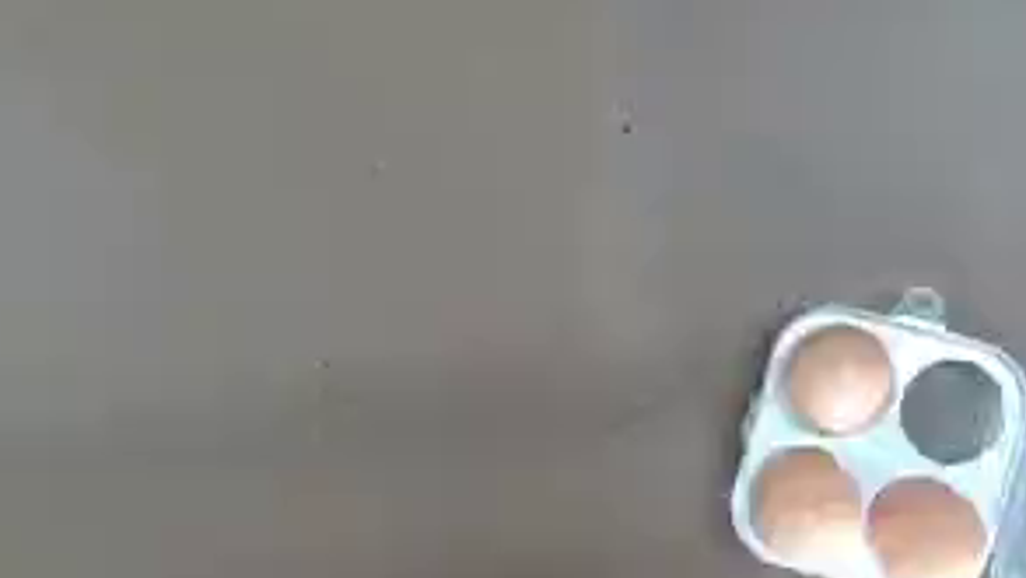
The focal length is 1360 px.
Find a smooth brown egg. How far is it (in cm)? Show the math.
Position in the image: (800, 492)
Edges: (805, 450), (805, 562)
Size in the image = 562 - 450 = 112 px
Actual size ~ 4.3 cm
Depth = focal length * actual size / size in the image = 1360 * 4.3 / 112 = 52.2 cm
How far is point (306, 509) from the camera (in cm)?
57.2
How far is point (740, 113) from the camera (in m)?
0.544
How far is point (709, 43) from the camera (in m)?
0.542
